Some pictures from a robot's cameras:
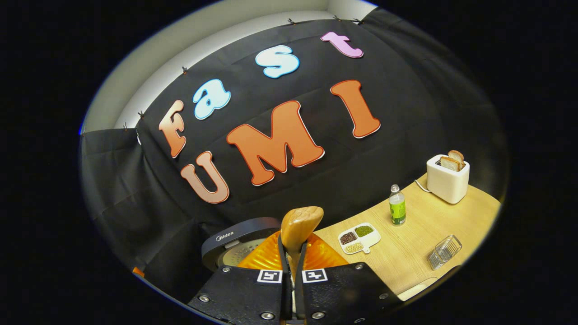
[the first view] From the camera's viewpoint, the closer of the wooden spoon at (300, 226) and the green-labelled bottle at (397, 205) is the wooden spoon.
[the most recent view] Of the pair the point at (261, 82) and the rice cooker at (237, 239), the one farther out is the point at (261, 82).
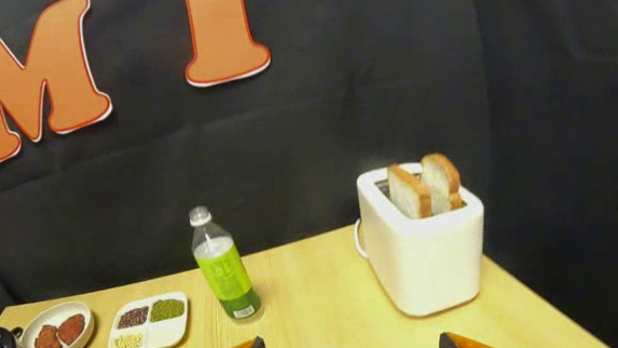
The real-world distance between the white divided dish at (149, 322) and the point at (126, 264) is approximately 237 mm.
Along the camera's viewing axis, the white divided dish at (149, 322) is 497 mm out.
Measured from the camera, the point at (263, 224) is 723 mm away.
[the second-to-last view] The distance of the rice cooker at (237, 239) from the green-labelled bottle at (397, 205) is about 502 mm.
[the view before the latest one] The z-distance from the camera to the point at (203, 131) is 619 mm.
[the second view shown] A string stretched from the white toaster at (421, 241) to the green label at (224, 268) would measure 264 mm.
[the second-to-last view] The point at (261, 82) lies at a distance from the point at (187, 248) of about 1134 mm.
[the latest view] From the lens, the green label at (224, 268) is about 448 mm away.
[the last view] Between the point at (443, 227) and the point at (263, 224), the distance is 451 mm.
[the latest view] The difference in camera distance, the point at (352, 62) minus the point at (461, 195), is 261 mm.
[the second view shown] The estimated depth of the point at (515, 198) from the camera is 690 mm.
